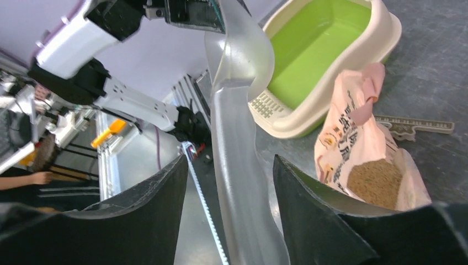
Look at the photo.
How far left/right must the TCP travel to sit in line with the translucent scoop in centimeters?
0.7 to the right
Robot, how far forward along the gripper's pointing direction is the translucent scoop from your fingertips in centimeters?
5.9
